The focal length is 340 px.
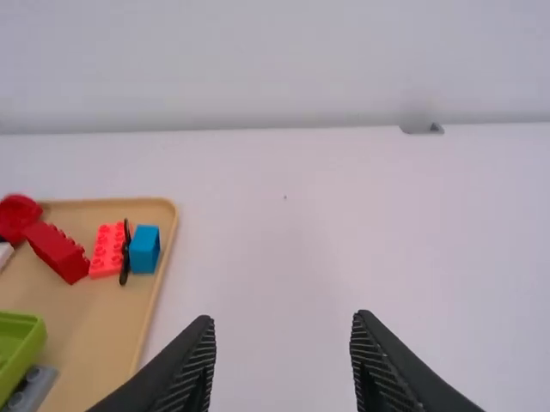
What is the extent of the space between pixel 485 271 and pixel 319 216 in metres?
0.169

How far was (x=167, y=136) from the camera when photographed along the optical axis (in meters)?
0.520

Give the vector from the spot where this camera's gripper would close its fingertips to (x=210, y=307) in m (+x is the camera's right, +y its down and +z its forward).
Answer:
(-0.061, 0.049, 0.189)

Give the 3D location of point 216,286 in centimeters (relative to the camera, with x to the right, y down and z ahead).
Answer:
(-6.0, 6.9, 30.1)

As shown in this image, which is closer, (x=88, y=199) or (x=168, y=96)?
(x=88, y=199)

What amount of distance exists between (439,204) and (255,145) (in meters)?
0.262

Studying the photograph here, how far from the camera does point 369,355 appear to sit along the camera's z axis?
0.252ft

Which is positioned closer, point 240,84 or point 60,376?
point 60,376

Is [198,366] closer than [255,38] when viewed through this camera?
Yes

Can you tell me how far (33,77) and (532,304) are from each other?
0.679 metres

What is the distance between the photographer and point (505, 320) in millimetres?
274

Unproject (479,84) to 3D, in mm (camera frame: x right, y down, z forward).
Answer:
(318, -201, 535)

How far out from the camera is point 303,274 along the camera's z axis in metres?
0.312

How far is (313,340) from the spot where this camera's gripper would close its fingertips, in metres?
0.181

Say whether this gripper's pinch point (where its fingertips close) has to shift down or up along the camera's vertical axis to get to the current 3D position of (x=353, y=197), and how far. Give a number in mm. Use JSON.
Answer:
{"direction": "up", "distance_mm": 48}

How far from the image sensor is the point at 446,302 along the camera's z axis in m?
0.287

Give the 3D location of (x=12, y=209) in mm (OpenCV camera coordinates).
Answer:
(-277, 1, 341)

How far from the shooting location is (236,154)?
0.478 meters

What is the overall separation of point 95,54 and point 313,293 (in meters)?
0.458

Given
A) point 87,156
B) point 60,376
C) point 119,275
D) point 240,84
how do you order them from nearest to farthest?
point 60,376 → point 119,275 → point 87,156 → point 240,84

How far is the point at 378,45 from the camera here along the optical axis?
49.3 cm

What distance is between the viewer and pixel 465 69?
0.518 m

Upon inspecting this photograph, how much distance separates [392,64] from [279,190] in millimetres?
279

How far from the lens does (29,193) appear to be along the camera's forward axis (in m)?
0.405

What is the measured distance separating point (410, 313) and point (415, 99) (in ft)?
1.290

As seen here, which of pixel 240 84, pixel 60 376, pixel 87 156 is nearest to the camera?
pixel 60 376

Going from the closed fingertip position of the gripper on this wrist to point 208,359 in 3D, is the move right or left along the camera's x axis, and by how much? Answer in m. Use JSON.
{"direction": "left", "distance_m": 0.019}
